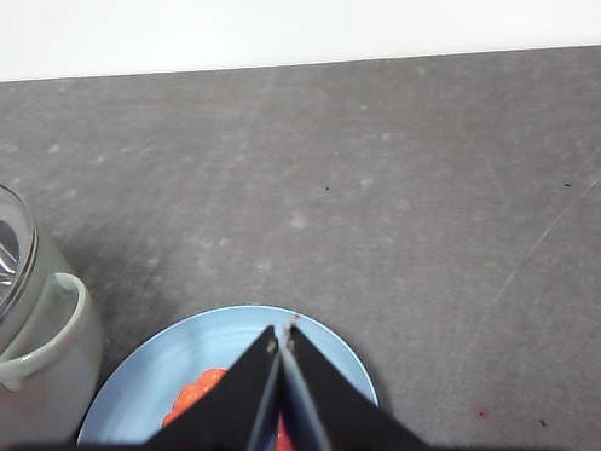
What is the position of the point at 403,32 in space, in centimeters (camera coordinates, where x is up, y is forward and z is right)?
(25.7, 73.5, 13.6)

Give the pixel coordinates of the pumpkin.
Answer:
(197,392)

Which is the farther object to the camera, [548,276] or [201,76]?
[201,76]

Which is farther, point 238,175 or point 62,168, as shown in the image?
point 62,168

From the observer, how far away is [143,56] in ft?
2.67

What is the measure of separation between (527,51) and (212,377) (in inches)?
23.71

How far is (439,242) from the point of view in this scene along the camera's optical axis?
482mm

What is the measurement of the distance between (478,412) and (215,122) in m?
0.47

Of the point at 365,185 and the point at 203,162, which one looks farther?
the point at 203,162

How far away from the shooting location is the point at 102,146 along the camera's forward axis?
0.68m

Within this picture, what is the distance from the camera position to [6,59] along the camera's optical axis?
85.1 cm

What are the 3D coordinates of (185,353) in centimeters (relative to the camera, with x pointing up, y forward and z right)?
(-9.9, 41.8, -8.9)

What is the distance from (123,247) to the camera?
0.53 m

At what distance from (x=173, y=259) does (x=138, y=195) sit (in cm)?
12.1

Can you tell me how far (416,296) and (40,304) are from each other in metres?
0.28

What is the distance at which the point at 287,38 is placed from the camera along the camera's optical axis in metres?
0.76

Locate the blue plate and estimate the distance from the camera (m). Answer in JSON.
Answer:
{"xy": [145, 399], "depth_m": 0.395}

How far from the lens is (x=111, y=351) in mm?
440

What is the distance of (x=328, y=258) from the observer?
1.591 feet
